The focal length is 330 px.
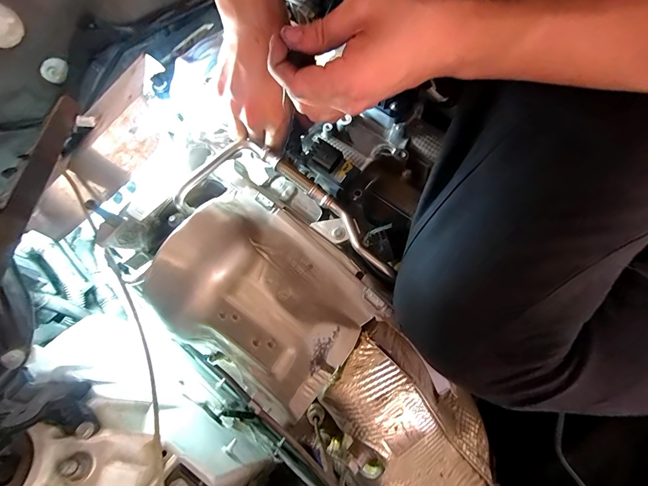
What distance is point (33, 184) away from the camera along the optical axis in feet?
0.967

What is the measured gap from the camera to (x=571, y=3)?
0.190 metres

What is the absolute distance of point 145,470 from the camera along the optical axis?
1.056 feet

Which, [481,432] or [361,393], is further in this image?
[481,432]

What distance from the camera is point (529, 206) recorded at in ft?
0.735

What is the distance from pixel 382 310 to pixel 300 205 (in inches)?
6.36

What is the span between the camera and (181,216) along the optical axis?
13.66 inches

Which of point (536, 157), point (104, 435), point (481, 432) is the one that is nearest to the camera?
point (536, 157)

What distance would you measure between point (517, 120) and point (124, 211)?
36.8cm

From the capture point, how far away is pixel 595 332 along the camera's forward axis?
0.228 m

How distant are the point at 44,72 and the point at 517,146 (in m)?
0.618

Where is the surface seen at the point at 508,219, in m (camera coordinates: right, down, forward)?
(0.129, -0.017, 0.228)

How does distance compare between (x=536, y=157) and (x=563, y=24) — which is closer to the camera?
(x=563, y=24)

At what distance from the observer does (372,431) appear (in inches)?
12.22

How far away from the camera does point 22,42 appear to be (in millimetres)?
440

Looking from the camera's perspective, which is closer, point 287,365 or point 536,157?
point 536,157

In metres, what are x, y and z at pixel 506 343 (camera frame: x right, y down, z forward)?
(0.124, 0.068, 0.223)

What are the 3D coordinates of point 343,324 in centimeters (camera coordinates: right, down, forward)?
(1.8, 7.5, 30.3)

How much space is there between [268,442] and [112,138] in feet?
1.584

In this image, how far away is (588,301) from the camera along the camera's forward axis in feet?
0.724

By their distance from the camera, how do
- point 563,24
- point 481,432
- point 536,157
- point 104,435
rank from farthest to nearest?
point 481,432 > point 104,435 > point 536,157 > point 563,24

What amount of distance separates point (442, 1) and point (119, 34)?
54.3 cm
